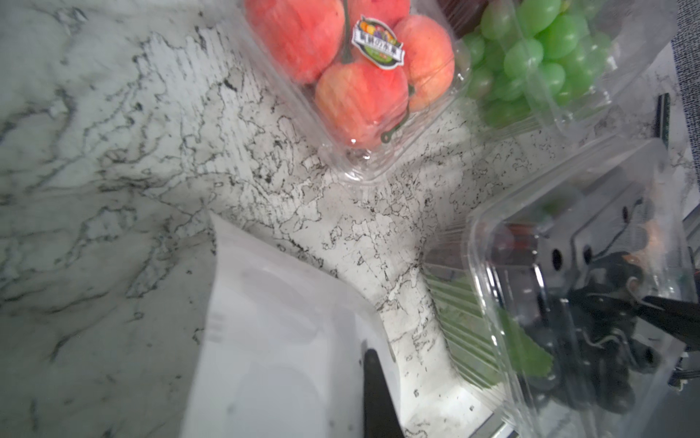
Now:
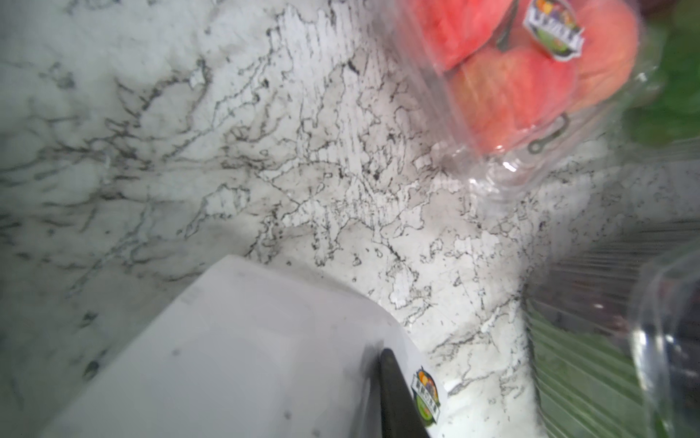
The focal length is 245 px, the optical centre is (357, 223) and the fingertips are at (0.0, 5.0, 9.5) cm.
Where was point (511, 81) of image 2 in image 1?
[351, 87]
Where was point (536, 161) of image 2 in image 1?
[390, 148]
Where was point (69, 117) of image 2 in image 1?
out of view
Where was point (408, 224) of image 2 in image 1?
[306, 218]
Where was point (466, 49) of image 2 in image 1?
[314, 64]
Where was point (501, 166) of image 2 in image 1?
[363, 156]
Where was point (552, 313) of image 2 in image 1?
[446, 272]
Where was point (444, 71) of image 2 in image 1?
[305, 83]
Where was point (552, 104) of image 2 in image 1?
[389, 102]
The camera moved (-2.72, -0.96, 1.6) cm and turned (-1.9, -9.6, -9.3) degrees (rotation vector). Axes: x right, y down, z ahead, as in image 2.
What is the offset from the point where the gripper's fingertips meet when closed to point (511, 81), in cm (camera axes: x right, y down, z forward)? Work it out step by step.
Match in image 1: (351, 87)
Lens distortion: small
With the camera's turn undone = (351, 87) rotated by (1.9, 9.6, 9.3) degrees = (416, 78)
Parallax in x = 416 − 511 = -95 px
Pixels from centre = 416 − 357 = 59 px
Depth = (focal length × move right − pixels from centre × move ahead) / parallax = (245 × (-2.72) − 59 × 1.6) / (-95) = (-666.4 − 94.4) / (-95) = -760.8 / (-95) = 8.0 cm
Right of the camera ≈ 5.0 cm
Down from the camera ≈ -4.3 cm
Offset = (right, down, depth) − fingertips = (5.0, -4.3, 8.0) − (0.0, 5.0, 9.5) = (5.0, -9.3, -1.5) cm
Is that point where the fingertips would close? no
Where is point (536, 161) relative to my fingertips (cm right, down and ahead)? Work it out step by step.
Match in image 1: (390, 148)
Lens distortion: small
With the camera's turn undone = (390, 148) rotated by (1.9, 9.6, 9.3) degrees = (447, 146)
Parallax in x = 447 − 536 = -89 px
Pixels from centre = 447 − 357 = 90 px
Depth = (focal length × move right − pixels from centre × move ahead) / parallax = (245 × (-2.72) − 90 × 1.6) / (-89) = (-666.4 − 144) / (-89) = -810.4 / (-89) = 9.1 cm
Right of the camera = (x − centre x) × depth / focal length = (536 − 357) × 9.1 / 245 = 6.6 cm
Down from the camera = (y − centre y) × depth / focal length = (161 − 223) × 9.1 / 245 = -2.3 cm
Offset = (right, down, depth) − fingertips = (6.6, -2.3, 9.1) − (0.0, 5.0, 9.5) = (6.6, -7.3, -0.4) cm
Is that point where the fingertips would close? no
